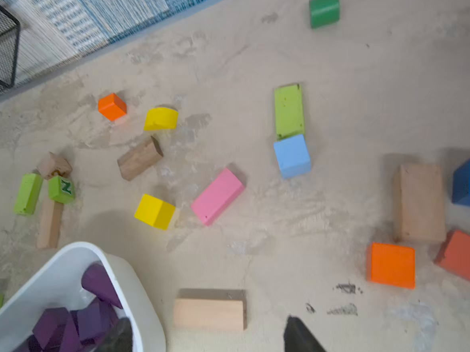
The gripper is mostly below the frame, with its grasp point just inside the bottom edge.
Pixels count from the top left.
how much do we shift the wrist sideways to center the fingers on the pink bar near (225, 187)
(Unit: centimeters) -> Right: 1.6 centimeters.
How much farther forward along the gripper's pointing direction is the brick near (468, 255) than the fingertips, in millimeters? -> 106 millimeters.
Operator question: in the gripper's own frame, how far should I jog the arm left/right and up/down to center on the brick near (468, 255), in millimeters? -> Right: 203 millimeters / down: 54 millimeters.
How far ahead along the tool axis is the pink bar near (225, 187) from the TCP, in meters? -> 0.209 meters.
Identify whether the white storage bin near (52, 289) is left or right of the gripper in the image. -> Left.
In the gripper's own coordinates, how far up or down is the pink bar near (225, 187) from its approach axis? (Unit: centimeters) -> Down: 5.1 centimeters.
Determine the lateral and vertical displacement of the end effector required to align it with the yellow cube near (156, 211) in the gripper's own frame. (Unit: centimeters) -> Left: 6.4 centimeters / down: 7.7 centimeters.
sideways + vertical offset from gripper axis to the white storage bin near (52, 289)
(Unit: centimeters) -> Left: 19.4 centimeters / down: 16.5 centimeters.
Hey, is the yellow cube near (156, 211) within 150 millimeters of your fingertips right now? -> No.
